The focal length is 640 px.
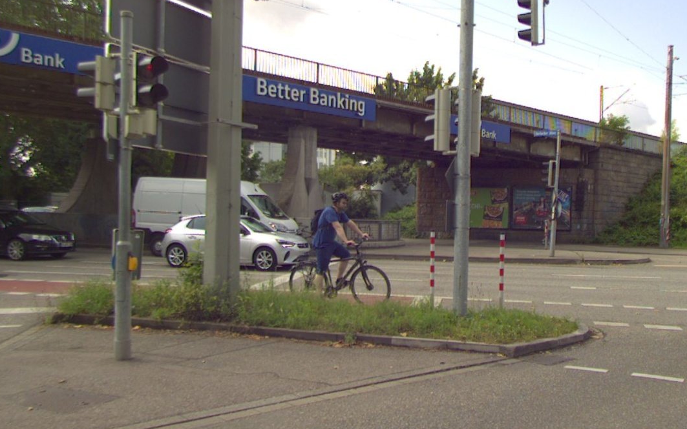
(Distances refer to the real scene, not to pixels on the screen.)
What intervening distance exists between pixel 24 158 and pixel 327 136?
30716 mm

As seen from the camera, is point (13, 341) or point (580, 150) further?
point (580, 150)

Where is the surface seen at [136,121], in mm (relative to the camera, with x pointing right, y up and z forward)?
(-2659, 1155, 8538)

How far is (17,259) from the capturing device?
791 inches

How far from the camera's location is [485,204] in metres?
41.0

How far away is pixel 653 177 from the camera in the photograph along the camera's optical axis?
144ft

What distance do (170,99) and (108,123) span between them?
2.07 metres

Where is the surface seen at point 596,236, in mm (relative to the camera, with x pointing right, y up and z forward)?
(15897, -1354, 39163)

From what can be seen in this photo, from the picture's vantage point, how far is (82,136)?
6.63 m

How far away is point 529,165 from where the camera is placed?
41633 mm

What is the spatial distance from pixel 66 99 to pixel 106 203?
2449 centimetres

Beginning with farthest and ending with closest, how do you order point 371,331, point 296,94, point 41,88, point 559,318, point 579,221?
point 579,221 > point 296,94 > point 559,318 > point 371,331 > point 41,88

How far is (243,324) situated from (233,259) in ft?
28.7

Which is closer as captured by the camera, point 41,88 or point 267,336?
point 41,88

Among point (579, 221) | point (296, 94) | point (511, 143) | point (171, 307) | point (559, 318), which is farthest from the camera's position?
point (579, 221)

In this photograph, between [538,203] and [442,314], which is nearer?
[442,314]

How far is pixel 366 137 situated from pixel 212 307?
26184 millimetres

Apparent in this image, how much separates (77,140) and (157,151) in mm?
2223

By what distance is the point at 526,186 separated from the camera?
39.8 meters

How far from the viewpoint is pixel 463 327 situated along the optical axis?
25.3 feet

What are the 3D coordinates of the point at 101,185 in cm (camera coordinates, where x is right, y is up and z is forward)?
(-1064, 125, 2940)

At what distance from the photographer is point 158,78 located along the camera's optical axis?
8820 mm

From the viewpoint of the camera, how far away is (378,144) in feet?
113
